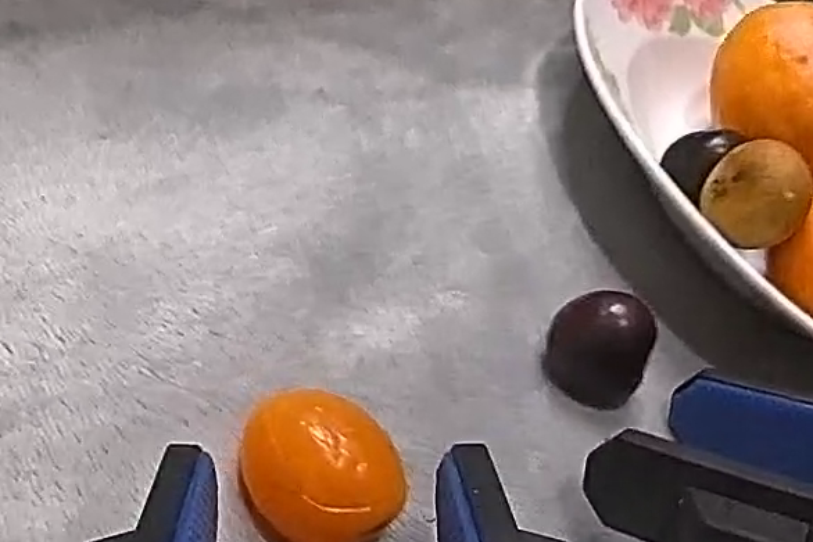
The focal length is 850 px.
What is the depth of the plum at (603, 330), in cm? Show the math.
Actual span: about 2.5 cm
Opposite edges: (578, 403), (617, 290)
Apparent span = sqrt((617 - 578)^2 + (403 - 290)^2) = 120 px
Depth = focal length * actual span / apparent span = 850 * 2.5 / 120 = 17.7 cm
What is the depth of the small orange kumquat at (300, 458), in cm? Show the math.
Actual span: about 2.9 cm
Opposite edges: (251, 408), (378, 536)
Apparent span = sqrt((378 - 251)^2 + (536 - 408)^2) = 180 px
Depth = focal length * actual span / apparent span = 850 * 2.9 / 180 = 13.7 cm
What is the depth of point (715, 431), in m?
0.164
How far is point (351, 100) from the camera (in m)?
0.215
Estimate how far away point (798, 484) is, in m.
0.120
